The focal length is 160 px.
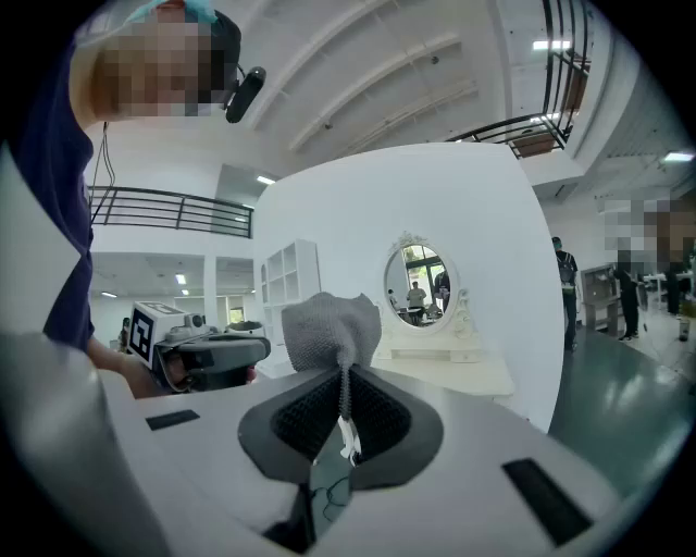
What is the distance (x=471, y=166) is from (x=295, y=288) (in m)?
1.629

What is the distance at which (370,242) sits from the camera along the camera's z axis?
4.003ft

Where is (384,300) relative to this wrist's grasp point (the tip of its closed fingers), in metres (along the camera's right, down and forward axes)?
(0.251, 0.089, 1.026)

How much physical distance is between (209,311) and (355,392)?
112.38 inches

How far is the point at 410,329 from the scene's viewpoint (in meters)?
1.017

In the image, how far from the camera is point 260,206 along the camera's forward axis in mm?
2577

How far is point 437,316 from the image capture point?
93.6cm

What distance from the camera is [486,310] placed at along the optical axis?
29.61 inches

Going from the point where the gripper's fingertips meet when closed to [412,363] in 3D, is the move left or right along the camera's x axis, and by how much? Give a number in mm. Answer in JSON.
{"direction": "right", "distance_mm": 376}

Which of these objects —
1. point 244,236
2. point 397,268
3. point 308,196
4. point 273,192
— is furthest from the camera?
point 244,236

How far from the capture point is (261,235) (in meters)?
2.457

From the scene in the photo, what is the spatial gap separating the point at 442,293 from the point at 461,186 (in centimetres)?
68.1

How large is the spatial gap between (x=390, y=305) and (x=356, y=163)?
1268 millimetres

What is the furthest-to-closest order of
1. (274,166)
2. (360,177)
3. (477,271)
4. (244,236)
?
(274,166) → (244,236) → (360,177) → (477,271)

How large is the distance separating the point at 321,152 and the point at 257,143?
164.4 centimetres

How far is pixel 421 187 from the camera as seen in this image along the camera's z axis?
97.2 cm

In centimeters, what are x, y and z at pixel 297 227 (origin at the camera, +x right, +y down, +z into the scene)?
(-61.0, -61.6, 181.0)

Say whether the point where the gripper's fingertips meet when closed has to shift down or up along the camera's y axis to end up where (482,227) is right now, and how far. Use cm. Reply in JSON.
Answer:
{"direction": "up", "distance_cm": 35.6}

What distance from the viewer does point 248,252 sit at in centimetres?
267.6

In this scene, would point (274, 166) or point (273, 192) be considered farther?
point (274, 166)

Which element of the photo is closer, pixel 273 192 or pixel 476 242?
pixel 476 242

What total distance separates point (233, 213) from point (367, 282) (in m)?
3.053

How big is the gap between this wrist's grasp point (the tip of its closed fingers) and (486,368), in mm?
898

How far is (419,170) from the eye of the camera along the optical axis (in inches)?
38.22

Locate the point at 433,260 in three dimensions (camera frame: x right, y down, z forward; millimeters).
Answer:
(526, -127, 961)

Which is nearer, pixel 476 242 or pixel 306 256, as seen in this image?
pixel 476 242

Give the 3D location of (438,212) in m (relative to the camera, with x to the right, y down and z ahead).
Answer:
(0.560, -0.429, 0.914)
